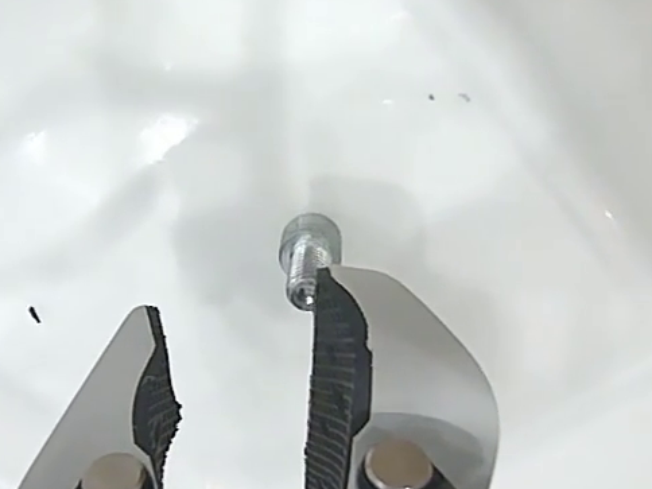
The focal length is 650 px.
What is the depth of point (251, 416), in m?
0.17
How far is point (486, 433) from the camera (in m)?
0.10
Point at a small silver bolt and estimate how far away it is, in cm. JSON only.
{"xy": [311, 236], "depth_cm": 13.0}
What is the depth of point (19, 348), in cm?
16.0
